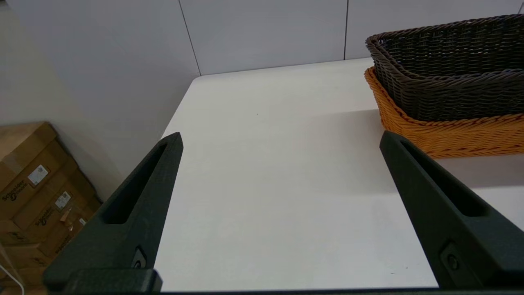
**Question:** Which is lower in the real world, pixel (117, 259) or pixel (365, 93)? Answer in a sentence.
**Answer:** It's pixel (365, 93).

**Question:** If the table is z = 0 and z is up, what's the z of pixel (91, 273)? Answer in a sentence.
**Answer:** It's 238 mm up.

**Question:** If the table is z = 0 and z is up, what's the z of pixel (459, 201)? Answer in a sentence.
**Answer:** Its height is 224 mm.

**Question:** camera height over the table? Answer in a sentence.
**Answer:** The camera is at 294 mm.

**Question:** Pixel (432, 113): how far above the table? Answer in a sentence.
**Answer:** It's 89 mm up.

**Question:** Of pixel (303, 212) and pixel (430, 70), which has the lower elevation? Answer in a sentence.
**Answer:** It's pixel (303, 212).

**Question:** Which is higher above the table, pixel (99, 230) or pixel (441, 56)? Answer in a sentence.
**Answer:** It's pixel (99, 230).

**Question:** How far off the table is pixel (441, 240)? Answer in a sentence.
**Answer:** Its height is 217 mm.

